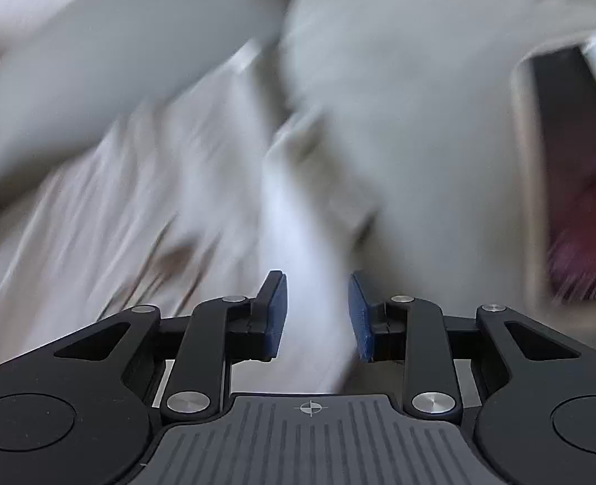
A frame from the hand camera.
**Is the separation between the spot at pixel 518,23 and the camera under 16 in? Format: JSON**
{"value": true}

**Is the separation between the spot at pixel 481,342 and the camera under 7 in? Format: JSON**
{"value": true}

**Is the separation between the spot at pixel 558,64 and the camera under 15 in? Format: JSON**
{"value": true}

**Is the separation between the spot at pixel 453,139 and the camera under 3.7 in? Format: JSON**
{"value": false}

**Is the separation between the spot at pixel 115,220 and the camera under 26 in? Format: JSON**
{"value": true}

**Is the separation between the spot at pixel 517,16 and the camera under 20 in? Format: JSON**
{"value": true}

